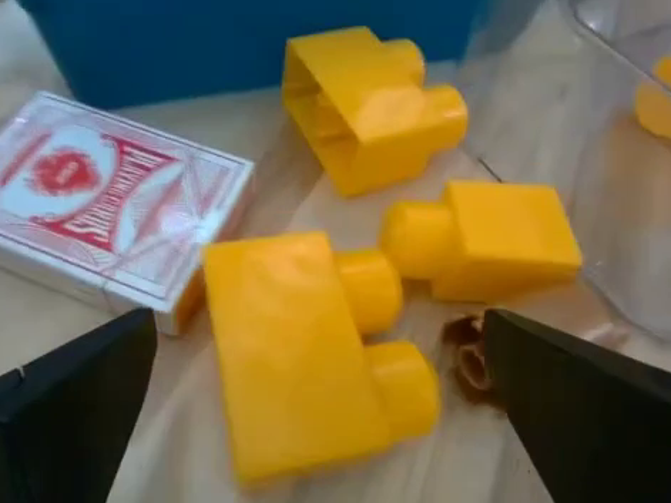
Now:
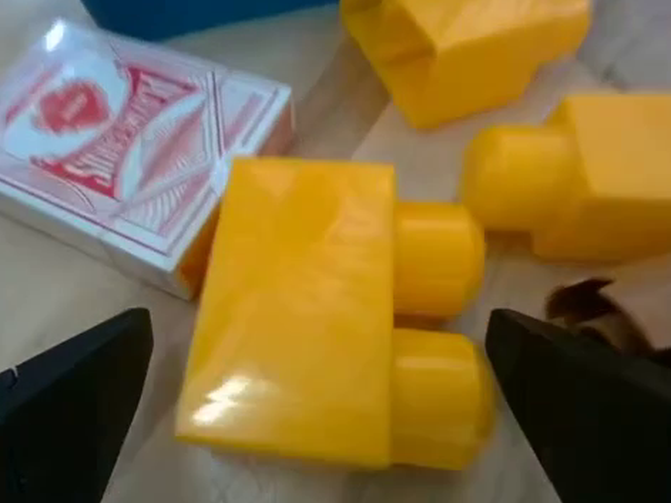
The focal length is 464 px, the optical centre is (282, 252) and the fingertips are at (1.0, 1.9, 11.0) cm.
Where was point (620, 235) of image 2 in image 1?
[488, 283]
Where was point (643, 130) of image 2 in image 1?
[499, 210]
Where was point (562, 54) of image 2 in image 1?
[448, 146]
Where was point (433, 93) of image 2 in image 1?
[358, 171]
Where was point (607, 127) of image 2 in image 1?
[477, 207]
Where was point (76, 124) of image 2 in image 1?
[70, 188]
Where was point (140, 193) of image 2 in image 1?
[135, 248]
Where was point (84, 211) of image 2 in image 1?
[86, 263]
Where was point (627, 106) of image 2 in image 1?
[488, 191]
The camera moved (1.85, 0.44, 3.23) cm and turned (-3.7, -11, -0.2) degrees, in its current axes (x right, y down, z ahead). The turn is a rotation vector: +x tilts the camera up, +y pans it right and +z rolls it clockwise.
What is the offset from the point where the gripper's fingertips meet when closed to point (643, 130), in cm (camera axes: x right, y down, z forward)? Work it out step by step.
Same point in image 1: (499, 210)
Lens distortion: small
With the camera's turn undone = (499, 210) rotated by (3.7, 11, 0.2) degrees = (623, 174)
Shift in y = 174 - 130 = 44 px
Pixels from centre = 174 - 252 = -78 px
Depth = (focal length * move down - pixels from centre * move ahead) / shift = (464 * 0.44 - (-78) * 3.23) / 44 = (204.16 - (-251.94)) / 44 = 456.1 / 44 = 10.4 cm
Right of the camera = (x - centre x) * depth / focal length = (643 - 282) * 10.4 / 464 = 8.1 cm
Down from the camera = (y - centre y) * depth / focal length = (130 - 252) * 10.4 / 464 = -2.7 cm
Offset = (right, down, depth) - fingertips = (8.1, -2.7, 10.4) - (1.0, 1.9, 11.0) = (7.1, -4.6, -0.6) cm
Is that point where the fingertips would close? no
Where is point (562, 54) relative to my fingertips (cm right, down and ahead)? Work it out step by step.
Same point in image 1: (448, 146)
Lens distortion: small
With the camera's turn undone = (448, 146) rotated by (3.7, 11, 0.2) degrees = (562, 103)
Shift in y = 103 - 54 = 49 px
Pixels from centre = 103 - 252 = -149 px
Depth = (focal length * move down - pixels from centre * move ahead) / shift = (464 * 0.44 - (-149) * 3.23) / 49 = (204.16 - (-481.27)) / 49 = 685.43 / 49 = 14.0 cm
Right of the camera: about 8.6 cm
Down from the camera: about -6.0 cm
Offset = (right, down, depth) - fingertips = (8.6, -6.0, 14.0) - (1.0, 1.9, 11.0) = (7.6, -7.9, 3.0) cm
Is that point where the fingertips would close? no
